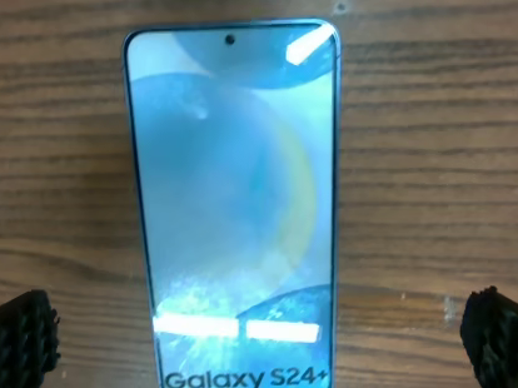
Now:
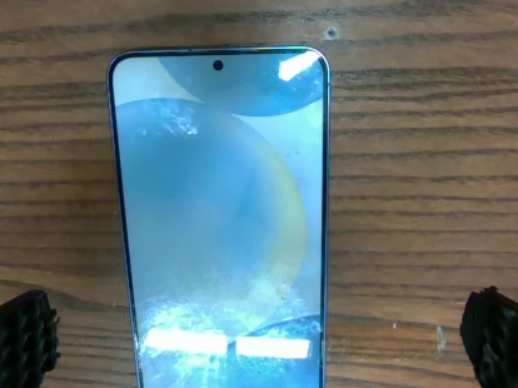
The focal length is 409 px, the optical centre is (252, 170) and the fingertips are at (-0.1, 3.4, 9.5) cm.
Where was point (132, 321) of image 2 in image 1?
[148, 291]
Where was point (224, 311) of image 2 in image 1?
[237, 281]
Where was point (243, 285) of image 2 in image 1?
[255, 258]
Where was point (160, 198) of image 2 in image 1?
[175, 173]
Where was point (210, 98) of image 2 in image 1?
[223, 72]
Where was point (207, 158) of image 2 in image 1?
[220, 132]
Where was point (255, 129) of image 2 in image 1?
[267, 103]
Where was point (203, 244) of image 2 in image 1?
[216, 218]
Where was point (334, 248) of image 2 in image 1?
[344, 220]
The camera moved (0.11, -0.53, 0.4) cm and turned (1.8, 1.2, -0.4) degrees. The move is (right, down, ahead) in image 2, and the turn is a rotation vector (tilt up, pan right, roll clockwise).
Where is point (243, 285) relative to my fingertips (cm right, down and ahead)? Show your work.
Match in image 1: (255, 258)
Lens distortion: small, but the point shifts too little to triangulate reliably
Depth by eye: about 15.4 cm
Right of the camera = (x - centre x) * depth / focal length = (243 - 252) * 15.4 / 409 = -0.3 cm
Down from the camera = (y - centre y) * depth / focal length = (285 - 170) * 15.4 / 409 = 4.3 cm
Offset = (right, down, depth) - fingertips = (-0.3, 4.3, 15.4) - (-0.1, 3.4, 9.5) = (-0.2, 0.9, 5.9) cm
Would closing now pinch that exact spot? no
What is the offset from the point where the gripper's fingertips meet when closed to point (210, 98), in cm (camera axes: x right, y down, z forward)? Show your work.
Match in image 1: (223, 72)
Lens distortion: small
With the camera's turn undone = (223, 72) rotated by (-1.8, -1.2, 0.4) degrees = (215, 85)
Parallax in y = 85 - 98 = -13 px
Pixels from centre = 85 - 170 = -85 px
Depth = (focal length * move down - pixels from centre * move ahead) / parallax = (409 * (-0.53) - (-85) * 0.4) / (-13) = (-216.77 - (-34)) / (-13) = -182.77 / (-13) = 14.1 cm
Right of the camera = (x - centre x) * depth / focal length = (210 - 252) * 14.1 / 409 = -1.4 cm
Down from the camera = (y - centre y) * depth / focal length = (98 - 170) * 14.1 / 409 = -2.5 cm
Offset = (right, down, depth) - fingertips = (-1.4, -2.5, 14.1) - (-0.1, 3.4, 9.5) = (-1.3, -5.9, 4.6) cm
Would closing now pinch that exact spot? no
